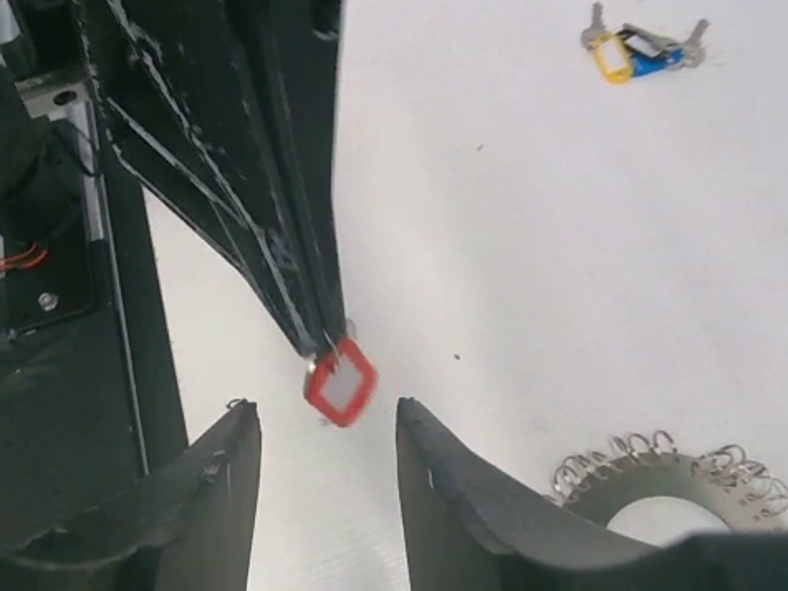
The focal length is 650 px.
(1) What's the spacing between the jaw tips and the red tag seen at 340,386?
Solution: 3.0 centimeters away.
